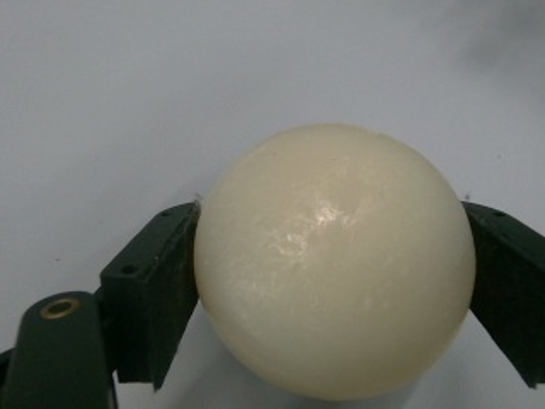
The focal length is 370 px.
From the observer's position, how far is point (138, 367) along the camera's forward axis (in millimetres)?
70

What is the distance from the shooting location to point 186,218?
89 millimetres

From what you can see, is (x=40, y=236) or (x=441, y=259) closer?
(x=441, y=259)

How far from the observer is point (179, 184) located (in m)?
0.143

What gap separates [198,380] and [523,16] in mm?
229

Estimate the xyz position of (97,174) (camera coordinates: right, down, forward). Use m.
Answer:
(-0.067, -0.011, 0.145)

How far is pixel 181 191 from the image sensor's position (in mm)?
141

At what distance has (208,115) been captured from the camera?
0.157 metres

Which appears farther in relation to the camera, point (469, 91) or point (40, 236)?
point (469, 91)

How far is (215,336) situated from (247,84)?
4.19 inches

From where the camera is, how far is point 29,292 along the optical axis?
0.410 ft

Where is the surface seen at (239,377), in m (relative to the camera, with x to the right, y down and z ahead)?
(-0.010, 0.053, 0.113)

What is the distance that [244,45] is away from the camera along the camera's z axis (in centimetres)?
17.6

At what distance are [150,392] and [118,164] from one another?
3.29 inches

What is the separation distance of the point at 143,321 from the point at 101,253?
7.3 centimetres

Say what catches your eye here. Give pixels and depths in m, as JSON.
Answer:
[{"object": "cream ball", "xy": [334, 264], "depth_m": 0.071}]

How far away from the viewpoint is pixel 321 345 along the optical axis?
0.068 m

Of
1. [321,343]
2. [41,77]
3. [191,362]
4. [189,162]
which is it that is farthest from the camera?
[41,77]
